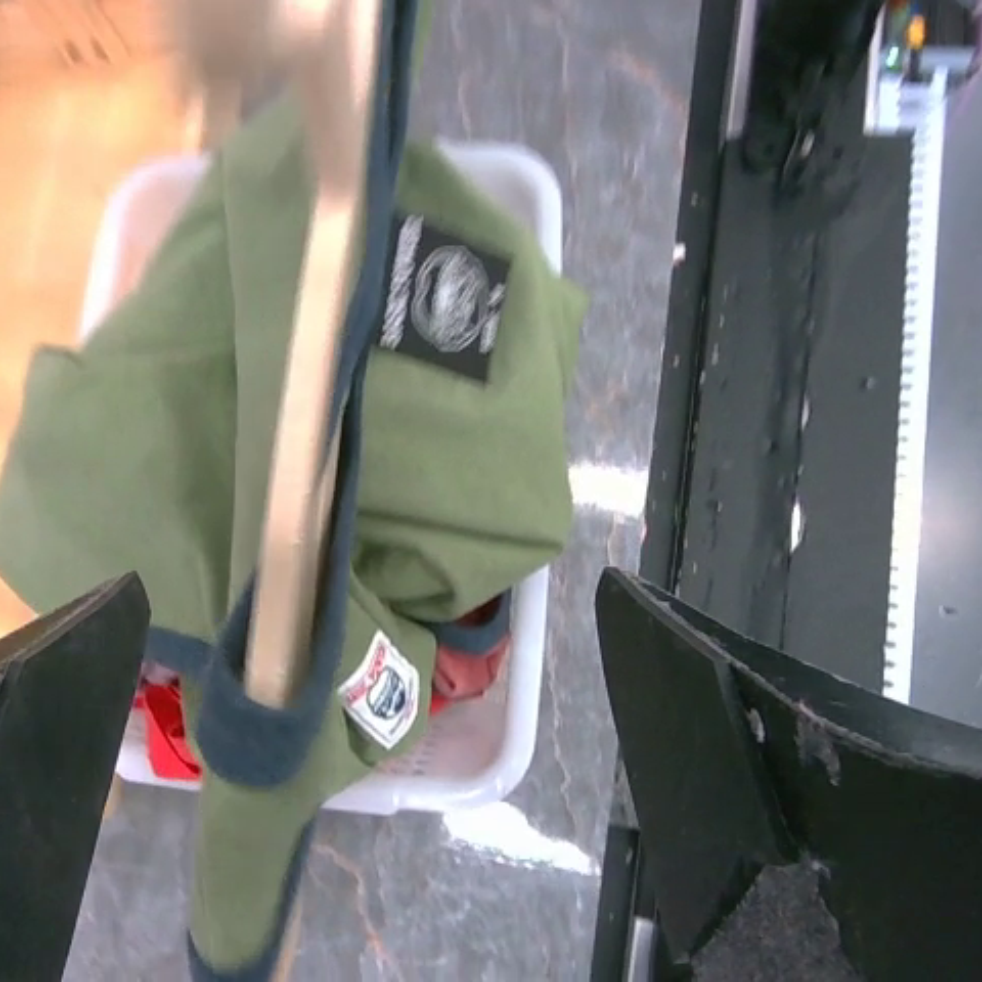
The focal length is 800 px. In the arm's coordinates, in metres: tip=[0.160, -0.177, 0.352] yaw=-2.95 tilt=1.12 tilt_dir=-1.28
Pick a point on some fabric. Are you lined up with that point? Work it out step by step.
Fabric: pixel (136, 465)
Where the gripper would land if it went straight down: (479, 647)
Error right in the image ≈ -0.130 m
Error up in the image ≈ 0.071 m
Image right, in the arm's axes = (cos(yaw), sin(yaw)) = (cos(-2.95), sin(-2.95)) = (-0.982, -0.190)
Image up, in the arm's axes = (-sin(yaw), cos(yaw)) = (0.190, -0.982)
Move = error right × image right + error up × image up = -0.130 × (-0.982, -0.190) + 0.071 × (0.190, -0.982) = (0.141, -0.045) m
Goal = tip + move = (0.160, -0.177) + (0.141, -0.045) = (0.301, -0.222) m
Length of the move = √(0.141² + (-0.045)²) = 0.148 m
Lined up (within 0.02 m)? 0.148 ≥ 0.02, so no
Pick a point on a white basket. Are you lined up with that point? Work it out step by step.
White basket: pixel (473, 755)
Where the gripper would land if it went straight down: (479, 647)
Error right in the image ≈ -0.006 m
Error up in the image ≈ -0.051 m
Image right, in the arm's axes = (cos(yaw), sin(yaw)) = (cos(-2.95), sin(-2.95)) = (-0.982, -0.190)
Image up, in the arm's axes = (-sin(yaw), cos(yaw)) = (0.190, -0.982)
Move = error right × image right + error up × image up = -0.006 × (-0.982, -0.190) + (-0.051) × (0.190, -0.982) = (-0.004, 0.051) m
Goal = tip + move = (0.160, -0.177) + (-0.004, 0.051) = (0.156, -0.126) m
Length of the move = √((-0.004)² + 0.051²) = 0.051 m
Lined up (within 0.02 m)? 0.051 ≥ 0.02, so no
